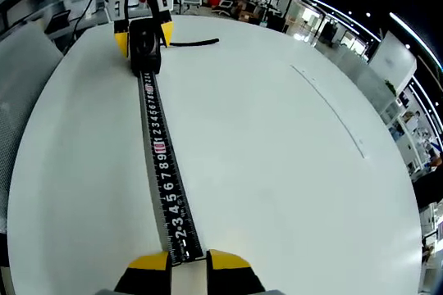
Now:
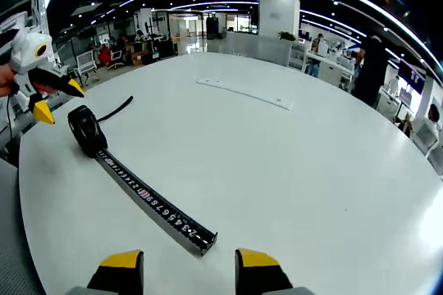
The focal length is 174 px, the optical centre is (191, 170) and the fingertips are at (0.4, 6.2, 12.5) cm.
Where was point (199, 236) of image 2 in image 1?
[185, 242]
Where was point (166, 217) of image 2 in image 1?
[164, 193]
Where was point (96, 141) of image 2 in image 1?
[147, 60]
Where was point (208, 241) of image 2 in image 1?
[191, 256]
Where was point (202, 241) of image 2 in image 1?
[183, 252]
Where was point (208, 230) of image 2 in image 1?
[199, 244]
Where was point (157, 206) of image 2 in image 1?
[164, 173]
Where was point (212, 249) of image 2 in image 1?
[186, 263]
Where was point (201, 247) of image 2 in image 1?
[176, 259]
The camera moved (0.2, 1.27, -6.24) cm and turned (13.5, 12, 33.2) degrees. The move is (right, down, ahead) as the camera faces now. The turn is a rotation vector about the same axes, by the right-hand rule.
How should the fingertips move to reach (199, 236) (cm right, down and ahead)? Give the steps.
Match in image 1: (185, 242)
Lens distortion: small
Without the rotation = (185, 242) rotated by (-13.5, -12, -33.2) degrees = (206, 295)
Parallax in y = 295 - 236 = 59 px
Pixels from centre = 295 - 170 = 125 px
Depth = (focal length * move down - pixels from centre * move ahead) / parallax = (174 * 1.27 - 125 * (-6.24)) / 59 = (220.98 - (-780)) / 59 = 1000.98 / 59 = 17.0 cm
Right of the camera: about 0.7 cm
Down from the camera: about 6.8 cm
Offset = (right, down, depth) - fingertips = (0.7, 6.8, 17.0) - (0.4, 6.2, 12.5) = (0.3, 0.6, 4.5) cm
Between the fingers? no
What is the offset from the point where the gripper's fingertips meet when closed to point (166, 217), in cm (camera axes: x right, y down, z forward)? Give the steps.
Match in image 1: (164, 193)
Lens distortion: small
Without the rotation = (164, 193) rotated by (-13.5, -12, -33.2) degrees = (156, 261)
Parallax in y = 261 - 217 = 44 px
Pixels from centre = 261 - 170 = 91 px
Depth = (focal length * move down - pixels from centre * move ahead) / parallax = (174 * 1.27 - 91 * (-6.24)) / 44 = (220.98 - (-567.84)) / 44 = 788.82 / 44 = 17.9 cm
Right of the camera: about -2.7 cm
Down from the camera: about 5.1 cm
Offset = (right, down, depth) - fingertips = (-2.7, 5.1, 17.9) - (0.4, 6.2, 12.5) = (-3.1, -1.1, 5.4) cm
Between the fingers? no
